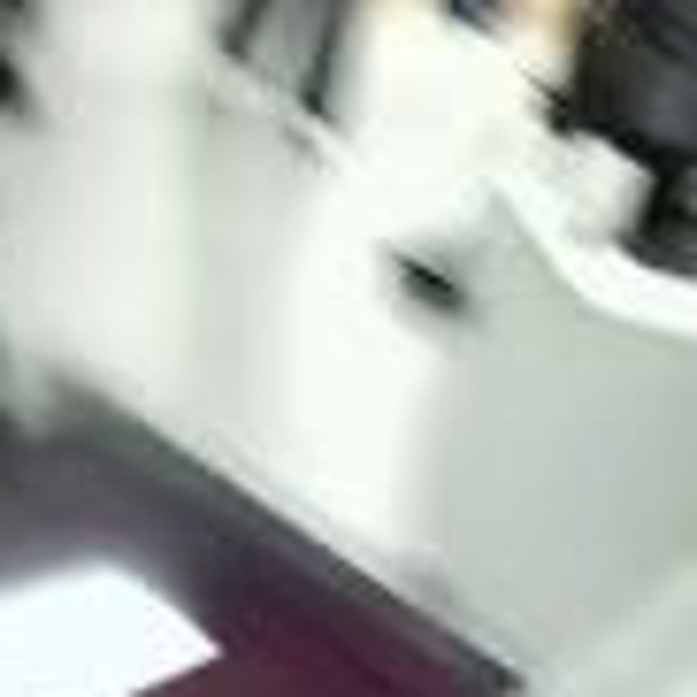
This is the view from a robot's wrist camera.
the spot at x=279, y=562 distance to camera (m):
1.35
farther from camera (the spot at x=241, y=517 vs the spot at x=256, y=685):
spot at x=241, y=517
camera-to-spot at x=271, y=631 distance (m):
1.25
viewer distance to the spot at x=417, y=662 (m):
1.28
